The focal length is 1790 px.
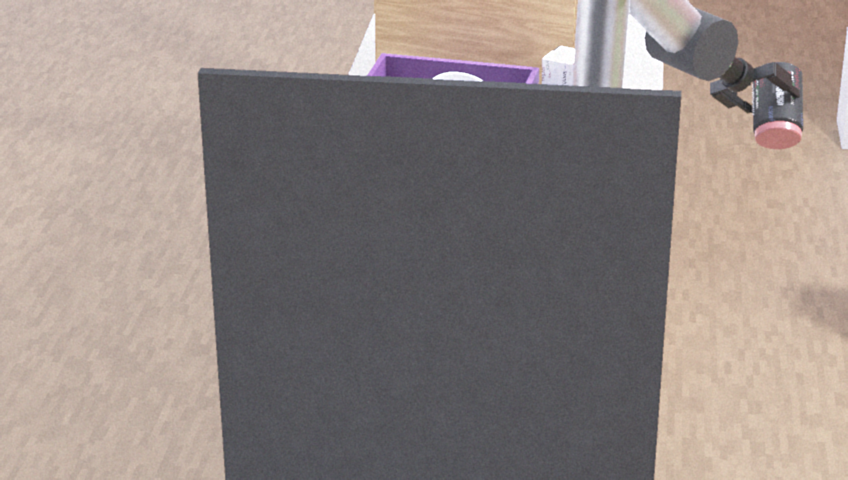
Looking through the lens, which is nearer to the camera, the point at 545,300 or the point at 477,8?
the point at 545,300

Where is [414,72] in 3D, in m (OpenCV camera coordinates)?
(-0.018, -0.314, 3.353)

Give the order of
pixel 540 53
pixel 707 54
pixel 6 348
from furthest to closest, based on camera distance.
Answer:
pixel 6 348 > pixel 540 53 > pixel 707 54

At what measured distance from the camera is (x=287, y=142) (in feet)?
8.243

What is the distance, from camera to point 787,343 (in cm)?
438.2

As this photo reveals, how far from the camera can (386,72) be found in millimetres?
3367

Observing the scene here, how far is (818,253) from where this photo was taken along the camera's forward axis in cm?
478.3

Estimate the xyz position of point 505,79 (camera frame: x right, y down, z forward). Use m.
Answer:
(0.151, -0.297, 3.314)

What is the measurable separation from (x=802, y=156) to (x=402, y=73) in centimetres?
226.8

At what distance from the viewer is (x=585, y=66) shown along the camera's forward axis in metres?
2.782

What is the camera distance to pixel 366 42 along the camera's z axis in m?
3.859

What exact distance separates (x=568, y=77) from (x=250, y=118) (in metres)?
0.895

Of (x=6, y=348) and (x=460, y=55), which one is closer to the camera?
(x=460, y=55)

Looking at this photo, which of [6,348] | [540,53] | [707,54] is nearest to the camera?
[707,54]

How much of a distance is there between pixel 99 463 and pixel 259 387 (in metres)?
1.346

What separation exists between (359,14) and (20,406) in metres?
2.582

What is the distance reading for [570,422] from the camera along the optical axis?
2.674 m

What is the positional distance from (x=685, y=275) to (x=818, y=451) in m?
0.818

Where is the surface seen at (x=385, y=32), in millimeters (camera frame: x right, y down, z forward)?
(-75, -403, 3482)

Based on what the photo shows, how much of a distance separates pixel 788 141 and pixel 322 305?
95.4 centimetres

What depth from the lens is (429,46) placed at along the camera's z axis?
346.0cm

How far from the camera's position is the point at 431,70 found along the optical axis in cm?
334.2

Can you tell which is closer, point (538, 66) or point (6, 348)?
point (538, 66)
